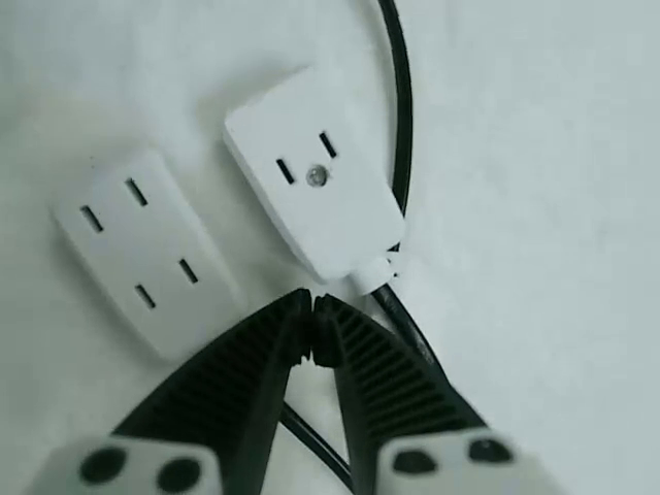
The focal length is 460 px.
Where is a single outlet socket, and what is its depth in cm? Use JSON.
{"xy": [315, 201], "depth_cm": 12.9}
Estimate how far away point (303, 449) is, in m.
0.150
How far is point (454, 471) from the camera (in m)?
0.072
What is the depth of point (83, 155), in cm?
13.7
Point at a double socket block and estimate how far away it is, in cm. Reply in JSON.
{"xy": [145, 249], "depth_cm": 13.0}
